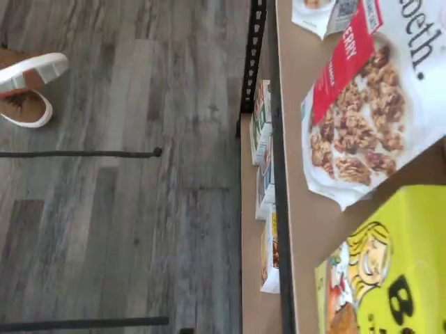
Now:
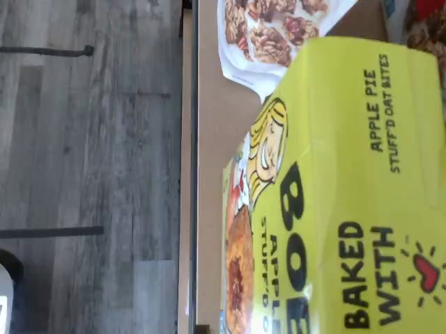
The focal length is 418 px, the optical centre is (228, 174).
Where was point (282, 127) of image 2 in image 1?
[386, 245]
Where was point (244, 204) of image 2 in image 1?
[347, 302]
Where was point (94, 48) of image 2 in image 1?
[162, 150]
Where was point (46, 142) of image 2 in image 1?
[118, 236]
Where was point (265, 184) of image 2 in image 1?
[370, 287]
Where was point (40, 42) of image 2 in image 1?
[116, 146]
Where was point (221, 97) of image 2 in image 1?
[307, 206]
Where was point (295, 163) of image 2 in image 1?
[402, 275]
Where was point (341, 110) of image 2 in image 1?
[435, 238]
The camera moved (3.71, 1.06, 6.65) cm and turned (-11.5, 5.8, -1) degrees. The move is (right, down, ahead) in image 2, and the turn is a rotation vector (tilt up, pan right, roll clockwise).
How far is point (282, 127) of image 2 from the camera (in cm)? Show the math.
In image 1: (386, 245)
Lens distortion: small
With the camera's turn undone = (386, 245) rotated by (11.5, -5.8, 1) degrees = (337, 162)
Shift in x = 337 - 282 = 55 px
Pixels from centre = 337 - 228 = 109 px
Depth = (focal length * move right - pixels from centre * move ahead) / shift = (418 * 3.71 - 109 * 6.65) / 55 = (1550.78 - 724.85) / 55 = 825.93 / 55 = 15.0 cm
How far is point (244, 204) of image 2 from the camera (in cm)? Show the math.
In image 1: (347, 302)
Lens distortion: small
With the camera's turn undone = (347, 302) rotated by (11.5, -5.8, 1) degrees = (297, 214)
Shift in x = 297 - 244 = 53 px
Pixels from centre = 297 - 228 = 69 px
Depth = (focal length * move right - pixels from centre * move ahead) / shift = (418 * 3.71 - 69 * 6.65) / 53 = (1550.78 - 458.85) / 53 = 1091.93 / 53 = 20.6 cm
